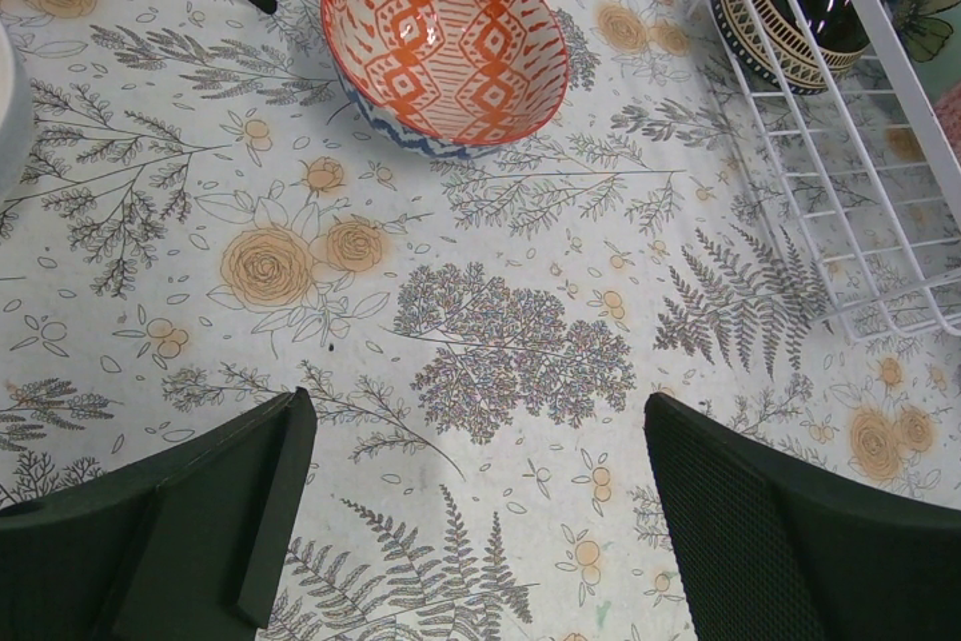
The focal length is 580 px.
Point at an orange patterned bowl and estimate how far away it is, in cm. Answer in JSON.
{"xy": [454, 63], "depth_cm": 31.1}
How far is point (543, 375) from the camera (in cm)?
29.0
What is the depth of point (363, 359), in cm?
26.1
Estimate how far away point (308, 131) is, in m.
0.285
